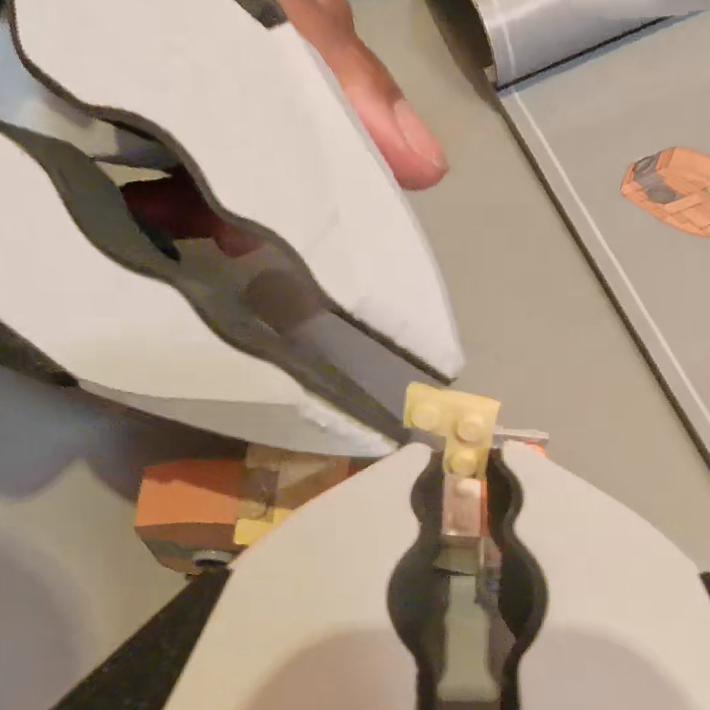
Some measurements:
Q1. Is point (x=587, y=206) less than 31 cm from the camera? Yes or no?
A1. Yes.

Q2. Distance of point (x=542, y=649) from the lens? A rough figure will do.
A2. I'd estimate 8 cm.

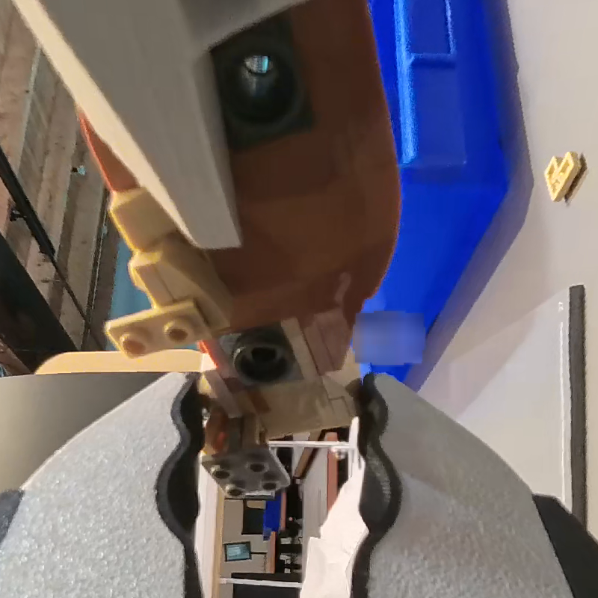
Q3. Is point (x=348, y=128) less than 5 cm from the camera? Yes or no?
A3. No.

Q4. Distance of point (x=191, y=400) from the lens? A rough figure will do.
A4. I'd estimate 12 cm.

